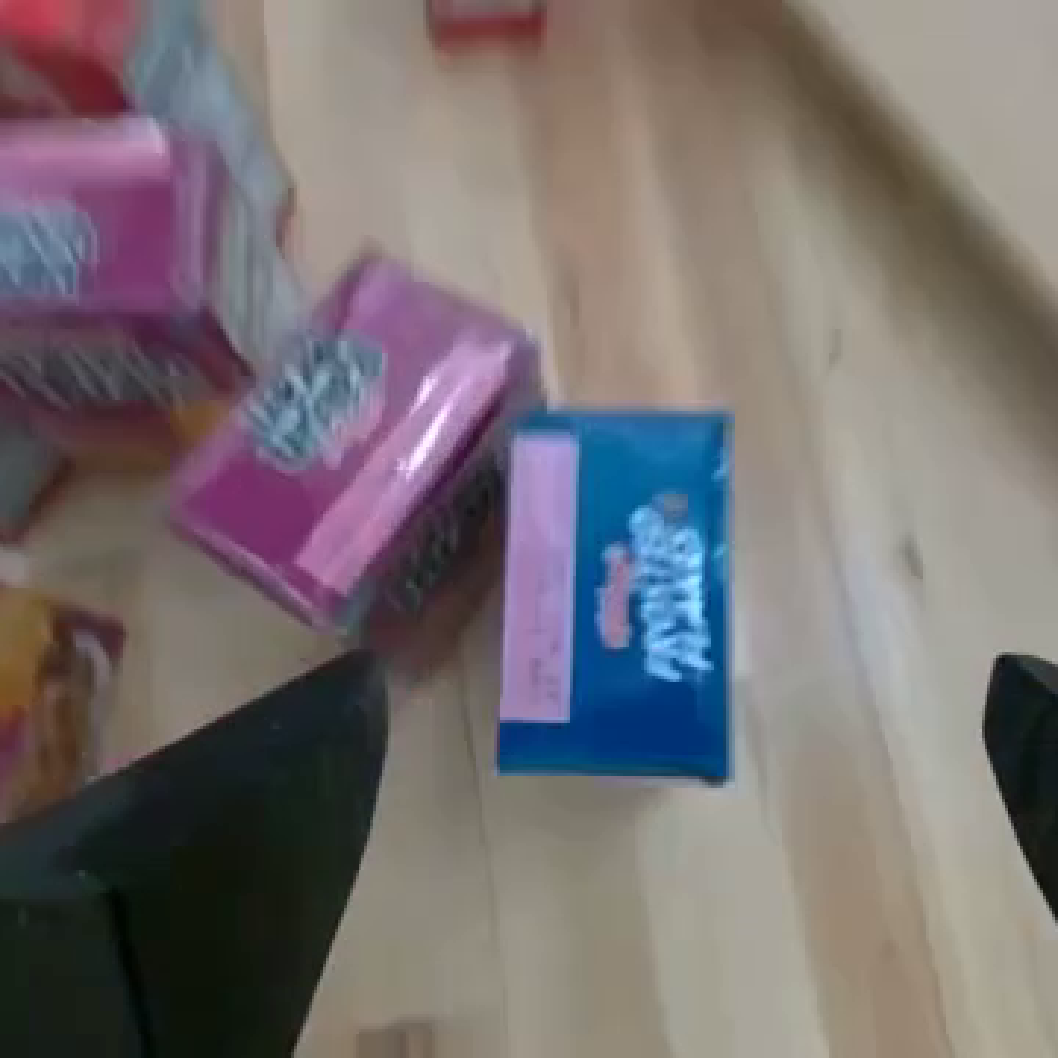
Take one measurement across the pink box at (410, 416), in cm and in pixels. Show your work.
Physical size ≈ 6.6 cm
Endpoints: (275, 598), (488, 313)
Size in pixels = sqrt((488 - 275)^2 + (598 - 313)^2) = 356 px
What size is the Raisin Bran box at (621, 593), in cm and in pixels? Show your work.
Physical size ≈ 7.1 cm
Endpoints: (613, 775), (630, 411)
Size in pixels = sqrt((630 - 613)^2 + (775 - 411)^2) = 364 px
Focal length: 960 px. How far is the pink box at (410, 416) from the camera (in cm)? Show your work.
Depth = focal length * physical size / size in pixels = 960 * 6.6 / 356 = 17.8 cm
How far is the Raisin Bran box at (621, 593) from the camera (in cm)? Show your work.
Depth = focal length * physical size / size in pixels = 960 * 7.1 / 364 = 18.7 cm
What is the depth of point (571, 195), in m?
0.325
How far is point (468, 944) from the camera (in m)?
0.261
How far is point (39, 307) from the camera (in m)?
0.193
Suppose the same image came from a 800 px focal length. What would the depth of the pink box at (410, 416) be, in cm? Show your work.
Depth = focal length * physical size / size in pixels = 800 * 6.6 / 356 = 14.8 cm
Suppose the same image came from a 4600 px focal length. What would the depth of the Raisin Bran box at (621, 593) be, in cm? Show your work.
Depth = focal length * physical size / size in pixels = 4600 * 7.1 / 364 = 89.7 cm
